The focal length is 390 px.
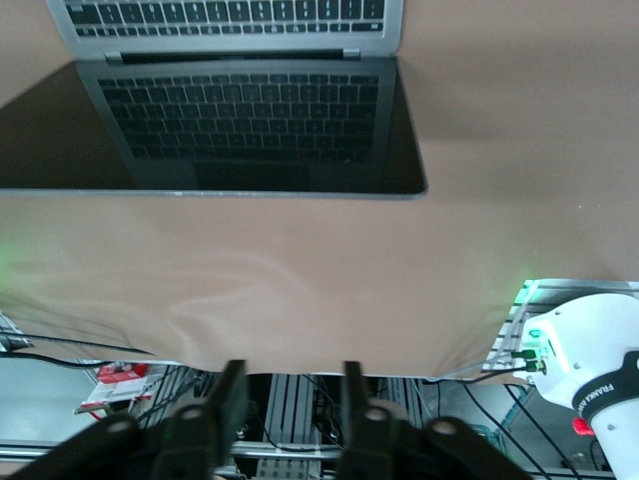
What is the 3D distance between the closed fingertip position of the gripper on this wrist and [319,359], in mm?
530

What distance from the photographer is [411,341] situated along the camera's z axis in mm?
629

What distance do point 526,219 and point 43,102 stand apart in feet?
1.62

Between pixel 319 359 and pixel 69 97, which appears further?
pixel 319 359

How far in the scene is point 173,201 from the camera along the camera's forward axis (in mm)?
467

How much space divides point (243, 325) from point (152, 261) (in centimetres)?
17.5

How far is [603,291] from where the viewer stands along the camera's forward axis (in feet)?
1.75

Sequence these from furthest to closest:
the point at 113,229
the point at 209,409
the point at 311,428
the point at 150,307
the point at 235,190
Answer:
the point at 311,428
the point at 150,307
the point at 113,229
the point at 235,190
the point at 209,409

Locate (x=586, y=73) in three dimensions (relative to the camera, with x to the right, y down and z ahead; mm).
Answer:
(242, -154, 350)

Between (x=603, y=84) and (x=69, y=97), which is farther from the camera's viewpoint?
(x=603, y=84)

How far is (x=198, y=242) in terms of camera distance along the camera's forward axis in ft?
1.67

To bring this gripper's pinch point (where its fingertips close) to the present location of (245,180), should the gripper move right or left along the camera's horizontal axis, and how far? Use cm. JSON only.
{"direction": "left", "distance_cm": 3.1}

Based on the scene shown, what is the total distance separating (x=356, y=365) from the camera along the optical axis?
153 mm

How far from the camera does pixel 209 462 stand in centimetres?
9.0

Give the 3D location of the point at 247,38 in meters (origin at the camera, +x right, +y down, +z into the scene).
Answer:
(-0.066, -0.178, 0.338)

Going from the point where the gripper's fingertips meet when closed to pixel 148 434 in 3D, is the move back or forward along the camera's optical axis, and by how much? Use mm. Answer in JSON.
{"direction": "back", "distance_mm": 51}

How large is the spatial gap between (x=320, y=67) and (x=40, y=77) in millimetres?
280

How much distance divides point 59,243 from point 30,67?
24.0 cm

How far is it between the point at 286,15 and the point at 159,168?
190 millimetres

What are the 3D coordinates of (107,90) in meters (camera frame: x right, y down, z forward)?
(-0.172, -0.121, 0.307)

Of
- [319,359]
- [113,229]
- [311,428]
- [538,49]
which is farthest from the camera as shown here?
[311,428]

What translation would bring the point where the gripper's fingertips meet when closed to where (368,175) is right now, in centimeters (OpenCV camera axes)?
(3.7, -9.6, 4.9)

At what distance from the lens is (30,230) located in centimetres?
50.9

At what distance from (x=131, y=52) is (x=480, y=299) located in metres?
0.52

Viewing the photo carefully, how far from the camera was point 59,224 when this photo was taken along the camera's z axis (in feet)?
1.64

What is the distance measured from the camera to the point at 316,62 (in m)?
0.34

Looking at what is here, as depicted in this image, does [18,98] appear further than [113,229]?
No
